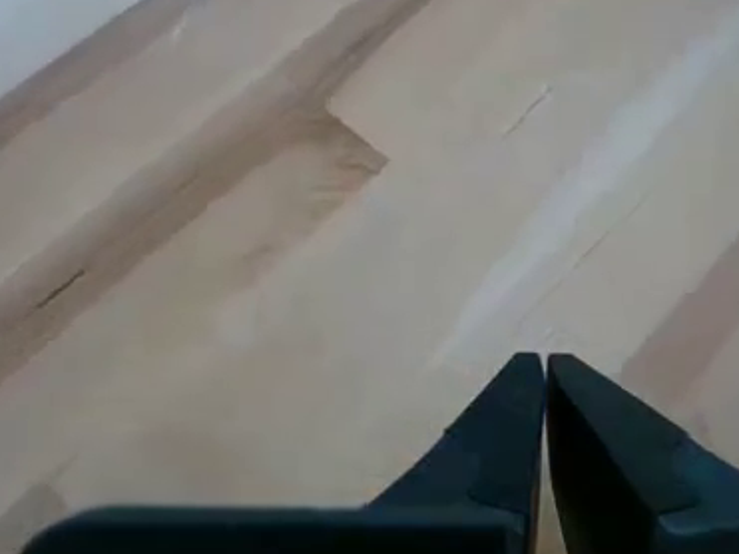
Q: Determine whether point (x=82, y=194) is located at a distance greater than 30cm from the camera. (yes/no)
A: No
Q: How far away from the viewer does point (x=734, y=250) sit? I need it in centimeters. No need to be exact. Number only.
A: 15
Q: what depth is point (x=331, y=283) at
I need it in centimeters. No need to be exact. Number only.
A: 16
Q: Please give distance of point (x=734, y=250) from point (x=357, y=335). I need it in centimeters. No need to be exact. Number only.
A: 10
Q: Point (x=554, y=34) or point (x=200, y=479), farther from camera?
A: point (x=554, y=34)
Q: Let me check the distance from point (x=331, y=283) to point (x=200, y=479). I need it in centimeters. No need to be exact. Number only.
A: 5
Q: what depth is point (x=357, y=335) at
I need it in centimeters. No need to be exact. Number only.
A: 16
